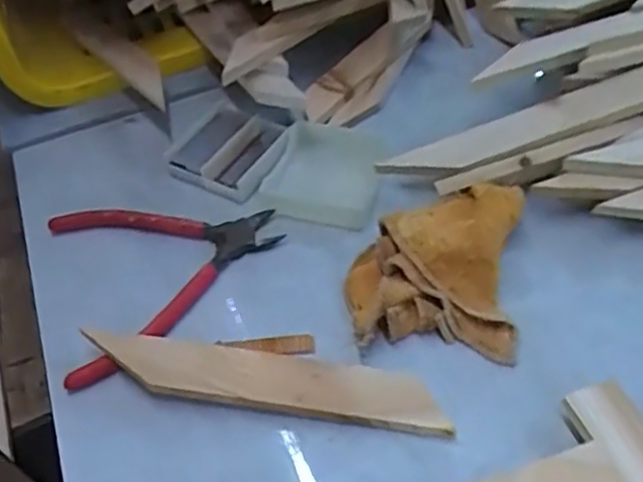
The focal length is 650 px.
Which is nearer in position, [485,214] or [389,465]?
[389,465]

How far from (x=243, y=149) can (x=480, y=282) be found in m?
0.200

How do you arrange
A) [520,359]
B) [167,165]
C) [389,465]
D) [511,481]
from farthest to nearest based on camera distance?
[167,165] → [520,359] → [389,465] → [511,481]

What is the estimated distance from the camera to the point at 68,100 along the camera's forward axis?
0.540 m

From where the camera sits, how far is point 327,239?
408 mm

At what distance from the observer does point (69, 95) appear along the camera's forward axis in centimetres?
53.7

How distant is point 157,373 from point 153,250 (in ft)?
0.399

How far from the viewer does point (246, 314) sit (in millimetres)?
375

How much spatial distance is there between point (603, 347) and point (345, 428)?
5.66 inches

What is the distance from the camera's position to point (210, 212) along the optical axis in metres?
0.450

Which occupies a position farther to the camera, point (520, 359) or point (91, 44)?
point (91, 44)

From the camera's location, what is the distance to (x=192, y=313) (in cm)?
38.0

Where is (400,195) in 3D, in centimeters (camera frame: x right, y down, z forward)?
(5.2, -3.0, 43.0)

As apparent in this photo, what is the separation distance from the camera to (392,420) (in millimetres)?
317

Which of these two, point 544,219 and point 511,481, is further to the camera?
point 544,219

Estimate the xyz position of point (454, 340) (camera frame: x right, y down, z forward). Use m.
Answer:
(0.072, 0.054, 0.352)

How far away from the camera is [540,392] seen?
33.3 cm

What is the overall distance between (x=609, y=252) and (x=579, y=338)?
64 millimetres

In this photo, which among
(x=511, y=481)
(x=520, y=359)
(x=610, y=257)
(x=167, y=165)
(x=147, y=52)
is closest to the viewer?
(x=511, y=481)

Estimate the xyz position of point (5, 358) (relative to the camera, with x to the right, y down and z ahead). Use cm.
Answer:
(-32.3, 12.0, 66.7)

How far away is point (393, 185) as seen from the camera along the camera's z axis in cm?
43.5

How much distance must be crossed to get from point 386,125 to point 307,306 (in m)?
0.173

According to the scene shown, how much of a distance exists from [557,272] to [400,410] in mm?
131
